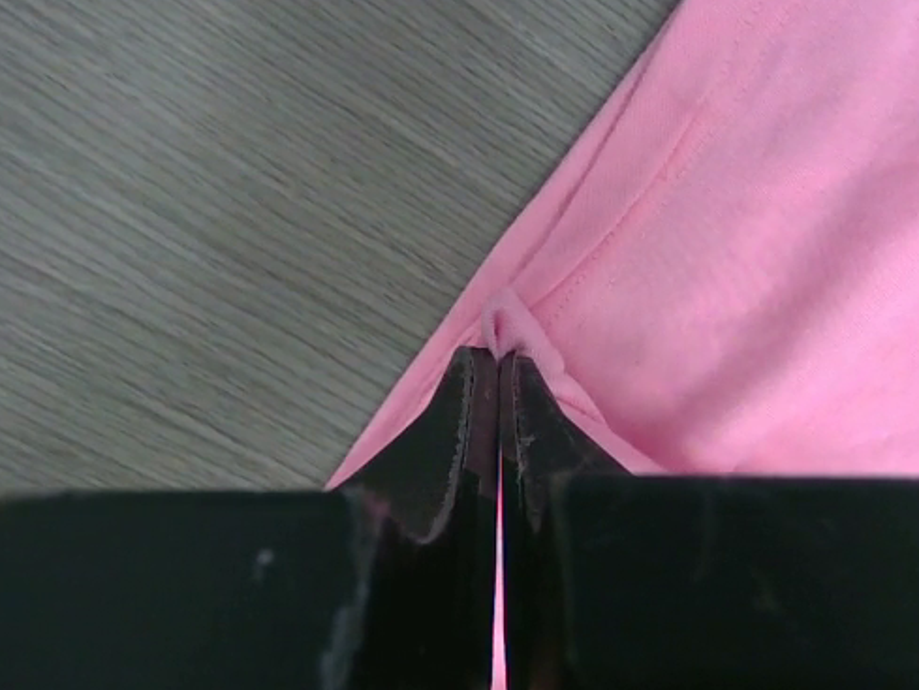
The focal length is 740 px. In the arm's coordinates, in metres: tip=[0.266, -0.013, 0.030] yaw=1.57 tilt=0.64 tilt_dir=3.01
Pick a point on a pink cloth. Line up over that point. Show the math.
Pink cloth: pixel (818, 252)
Spot straight below the gripper: (490, 346)
Gap right in the picture ~ 0.075 m
Gap up in the picture ~ 0.019 m
Picture right, in the arm's axes = (cos(yaw), sin(yaw)) = (cos(1.57), sin(1.57)) = (0.001, 1.000)
Picture up, in the arm's axes = (-sin(yaw), cos(yaw)) = (-1.000, 0.001)
Move = gap right * picture right + gap up * picture up = 0.075 * (0.001, 1.000) + 0.019 * (-1.000, 0.001) = (-0.019, 0.075) m
Target = tip + move = (0.266, -0.013) + (-0.019, 0.075) = (0.247, 0.062) m
Distance to move = sqrt((-0.019)**2 + 0.075**2) = 0.077 m
Lined up before moving (within 0.02 m)? 0.077 >= 0.02, so no
